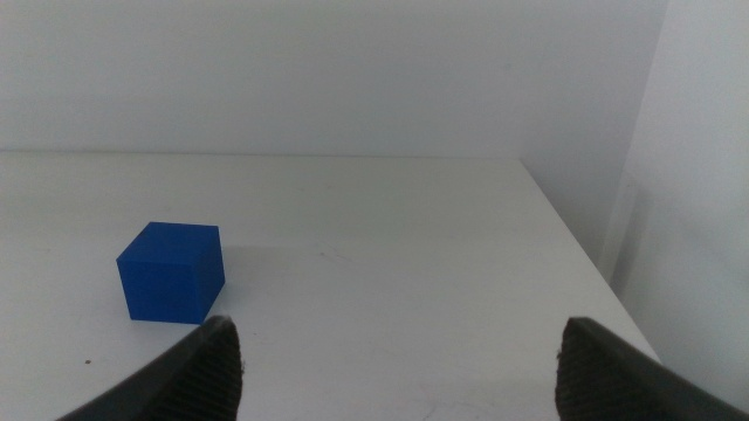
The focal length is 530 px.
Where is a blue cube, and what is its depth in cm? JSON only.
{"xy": [171, 270], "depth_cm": 35.0}
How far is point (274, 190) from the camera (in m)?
0.564
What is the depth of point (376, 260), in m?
0.446
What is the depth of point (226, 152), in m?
0.644
